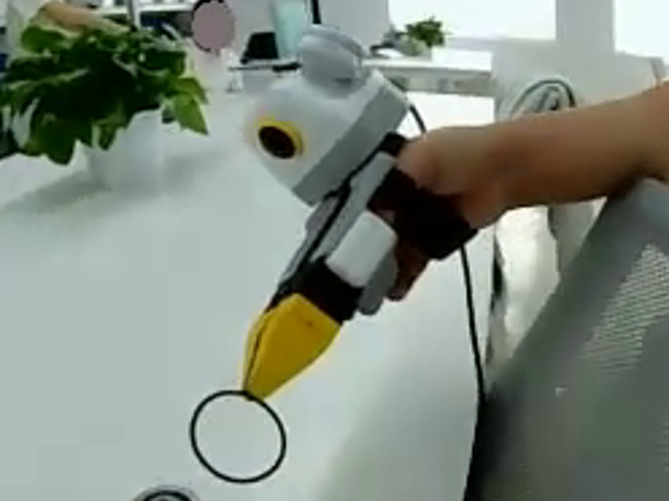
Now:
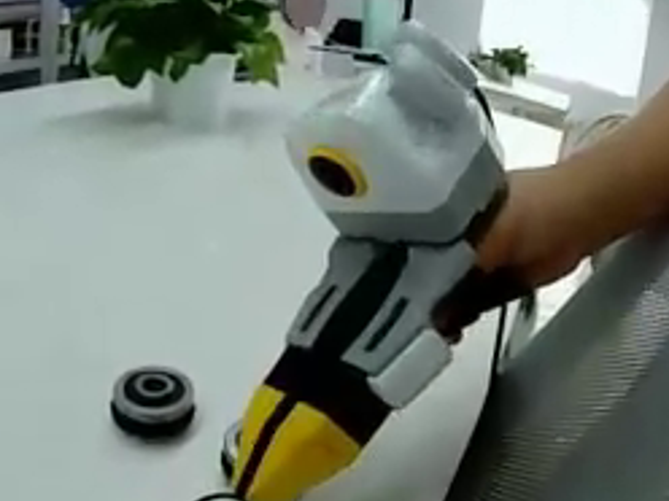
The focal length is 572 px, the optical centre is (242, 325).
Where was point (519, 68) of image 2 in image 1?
[436, 38]
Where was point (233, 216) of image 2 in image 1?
[194, 286]
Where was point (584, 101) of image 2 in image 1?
[507, 56]
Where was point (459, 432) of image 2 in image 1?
[457, 470]
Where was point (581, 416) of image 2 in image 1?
[568, 437]
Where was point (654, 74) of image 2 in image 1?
[568, 16]
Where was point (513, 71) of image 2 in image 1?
[431, 42]
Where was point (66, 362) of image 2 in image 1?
[74, 487]
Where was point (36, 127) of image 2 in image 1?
out of view
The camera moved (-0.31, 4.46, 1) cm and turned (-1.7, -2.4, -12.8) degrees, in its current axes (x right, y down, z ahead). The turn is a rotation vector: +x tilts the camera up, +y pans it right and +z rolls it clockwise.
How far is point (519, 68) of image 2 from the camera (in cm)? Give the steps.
In image 1: (436, 38)
Lens distortion: too large to triangulate
Depth by eye ≈ 383.0 cm
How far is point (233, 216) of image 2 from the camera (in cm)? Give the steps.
In image 1: (194, 286)
Lens distortion: small
With the camera's turn undone = (194, 286) rotated by (1.7, 2.4, 12.8) degrees = (229, 262)
Disparity in y = 262 − 216 = 46 px
Pixels from centre = 262 − 325 = -63 px
Depth = (focal length × move down − pixels from centre × move ahead) / disparity = (572 × 4.46 − (-63) × 1) / 46 = (2551.12 − (-63)) / 46 = 2614.12 / 46 = 56.8 cm
